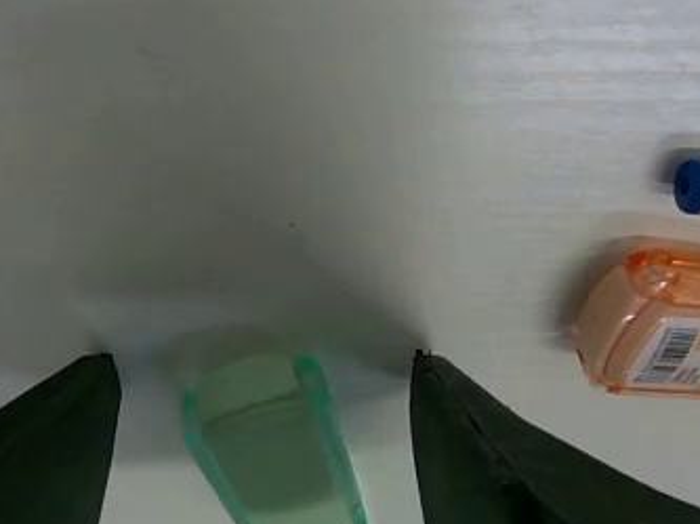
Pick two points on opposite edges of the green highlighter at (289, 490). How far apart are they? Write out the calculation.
True span ≈ 2.5 cm
Endpoints: (227, 508), (352, 472)
Span in the image = sqrt((352 - 227)^2 + (508 - 472)^2) = 130 px
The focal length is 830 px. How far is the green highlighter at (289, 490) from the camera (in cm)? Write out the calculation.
Depth = focal length * true span / span in the image = 830 * 2.5 / 130 = 16.0 cm
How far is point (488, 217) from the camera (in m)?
0.13
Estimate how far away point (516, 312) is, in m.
0.14
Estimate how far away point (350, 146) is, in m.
0.12
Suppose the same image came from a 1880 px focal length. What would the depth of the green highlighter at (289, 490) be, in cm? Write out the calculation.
Depth = focal length * true span / span in the image = 1880 * 2.5 / 130 = 36.2 cm
